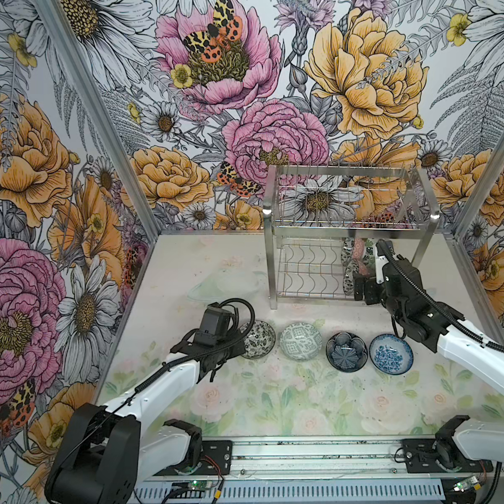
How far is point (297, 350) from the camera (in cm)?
91.8
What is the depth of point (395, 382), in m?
0.871
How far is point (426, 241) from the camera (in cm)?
76.5
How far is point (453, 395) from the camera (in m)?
0.855
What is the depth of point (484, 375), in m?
0.504
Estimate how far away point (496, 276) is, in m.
1.068
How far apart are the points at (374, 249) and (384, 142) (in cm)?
45.8
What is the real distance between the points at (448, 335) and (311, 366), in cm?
45.2
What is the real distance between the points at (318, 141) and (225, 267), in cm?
52.3
